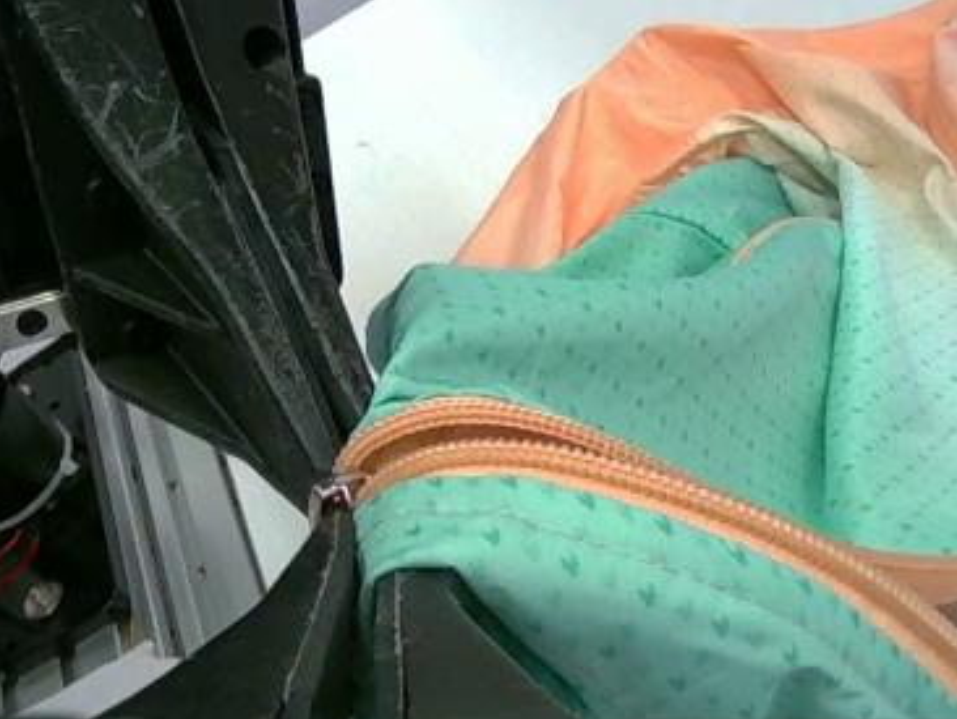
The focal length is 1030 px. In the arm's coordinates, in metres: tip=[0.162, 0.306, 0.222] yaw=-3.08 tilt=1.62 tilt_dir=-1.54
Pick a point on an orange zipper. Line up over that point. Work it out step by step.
Orange zipper: pixel (675, 508)
Going straight down, the gripper lands at: (373, 545)
Gap right in the picture ≈ 0.043 m
Gap up in the picture ≈ -0.003 m
Picture right, in the arm's axes = (cos(yaw), sin(yaw)) = (cos(-3.08), sin(-3.08)) = (-0.998, -0.062)
Picture up, in the arm's axes = (-sin(yaw), cos(yaw)) = (0.062, -0.998)
Move = gap right * picture right + gap up * picture up = 0.043 * (-0.998, -0.062) + (-0.003) * (0.062, -0.998) = (-0.043, 0.000) m
Goal = tip + move = (0.162, 0.306) + (-0.043, 0.000) = (0.119, 0.306) m
Distance to move = sqrt((-0.043)^2 + 0.000^2) = 0.043 m
Lined up to begin with (within 0.02 m)? 0.043 >= 0.02, so no
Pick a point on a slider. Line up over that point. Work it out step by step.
Slider: pixel (341, 487)
Going straight down, the gripper lands at: (373, 545)
Gap right in the picture ≈ -0.002 m
Gap up in the picture ≈ 0.005 m
Picture right, in the arm's axes = (cos(yaw), sin(yaw)) = (cos(-3.08), sin(-3.08)) = (-0.998, -0.062)
Picture up, in the arm's axes = (-sin(yaw), cos(yaw)) = (0.062, -0.998)
Move = gap right * picture right + gap up * picture up = -0.002 * (-0.998, -0.062) + 0.005 * (0.062, -0.998) = (0.002, -0.005) m
Goal = tip + move = (0.162, 0.306) + (0.002, -0.005) = (0.164, 0.301) m
Distance to move = sqrt(0.002^2 + (-0.005)^2) = 0.005 m
Lined up to begin with (within 0.02 m)? 0.005 < 0.02, so yes
